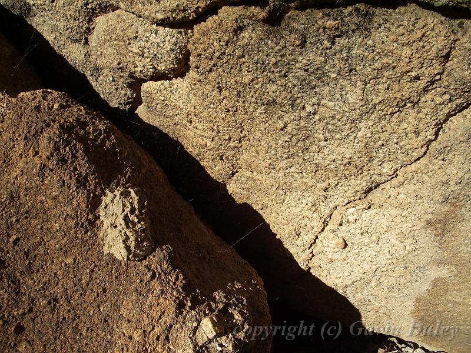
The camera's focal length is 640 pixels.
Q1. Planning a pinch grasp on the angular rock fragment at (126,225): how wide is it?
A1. ~85 millimeters

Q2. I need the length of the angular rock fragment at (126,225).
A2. ~130 millimeters

